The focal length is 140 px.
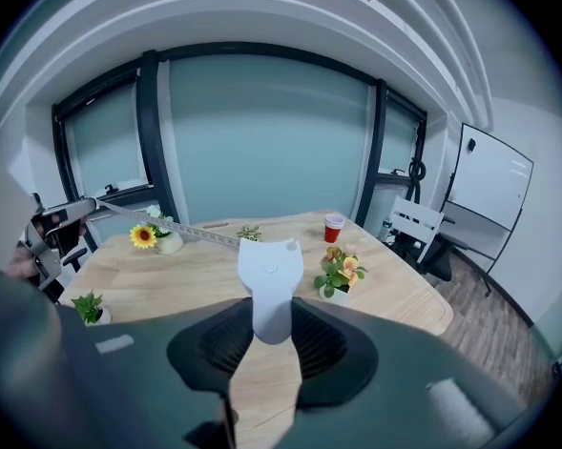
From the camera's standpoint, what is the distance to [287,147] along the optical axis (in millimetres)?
947

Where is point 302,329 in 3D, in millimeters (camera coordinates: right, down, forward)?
(17, 75, 89)

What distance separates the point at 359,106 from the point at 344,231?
43.95 inches

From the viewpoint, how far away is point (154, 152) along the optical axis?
600mm

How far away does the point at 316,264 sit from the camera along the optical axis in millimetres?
455

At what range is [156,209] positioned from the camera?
0.398 m

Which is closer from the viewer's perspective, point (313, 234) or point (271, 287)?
point (271, 287)

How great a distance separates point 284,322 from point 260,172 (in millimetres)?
995

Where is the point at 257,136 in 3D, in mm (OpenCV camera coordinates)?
(-152, -582, 855)

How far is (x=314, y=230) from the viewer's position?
646mm

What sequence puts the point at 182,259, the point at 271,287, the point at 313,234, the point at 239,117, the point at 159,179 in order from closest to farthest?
1. the point at 271,287
2. the point at 182,259
3. the point at 313,234
4. the point at 159,179
5. the point at 239,117

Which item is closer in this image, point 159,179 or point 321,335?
point 321,335

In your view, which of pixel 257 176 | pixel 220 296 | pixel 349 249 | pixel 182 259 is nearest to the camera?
pixel 349 249

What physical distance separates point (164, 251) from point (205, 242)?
16.3 cm

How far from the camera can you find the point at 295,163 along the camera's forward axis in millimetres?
1022

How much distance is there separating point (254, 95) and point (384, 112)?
1.075 meters

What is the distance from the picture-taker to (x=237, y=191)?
0.989 meters

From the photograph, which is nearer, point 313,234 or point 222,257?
point 222,257

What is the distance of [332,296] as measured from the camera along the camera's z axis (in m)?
0.306

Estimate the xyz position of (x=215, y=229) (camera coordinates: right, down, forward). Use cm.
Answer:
(-30.7, 2.2, 62.9)

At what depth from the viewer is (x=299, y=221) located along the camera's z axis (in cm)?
71.3

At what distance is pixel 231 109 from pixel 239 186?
51.5 cm

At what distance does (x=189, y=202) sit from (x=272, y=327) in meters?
1.073
